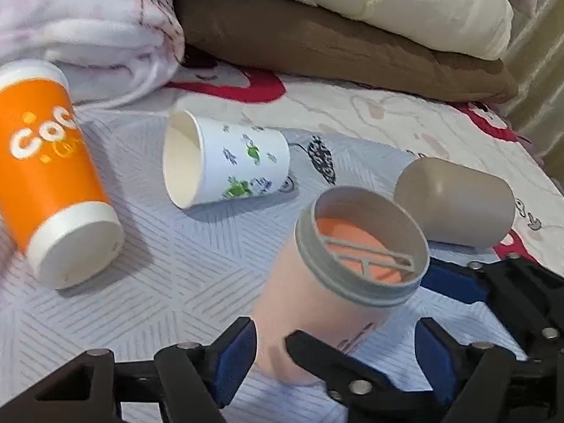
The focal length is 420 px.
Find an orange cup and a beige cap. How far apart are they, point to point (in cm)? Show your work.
Orange cup: at (44, 176), depth ≈ 18.3 cm
Beige cap: at (454, 209), depth ≈ 35.2 cm
Difference across the image ≈ 26.3 cm
Depth difference = 35.2 - 18.3 = 16.9 cm
Distance = √(difference across the image² + depth difference²) = √(26.3² + 16.9²) = 31.3 cm
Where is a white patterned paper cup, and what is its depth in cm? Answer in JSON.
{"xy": [227, 159], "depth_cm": 27.0}
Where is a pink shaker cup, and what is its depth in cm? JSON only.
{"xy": [327, 297], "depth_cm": 17.1}
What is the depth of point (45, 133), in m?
0.19
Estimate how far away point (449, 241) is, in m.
0.38
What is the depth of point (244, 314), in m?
0.26
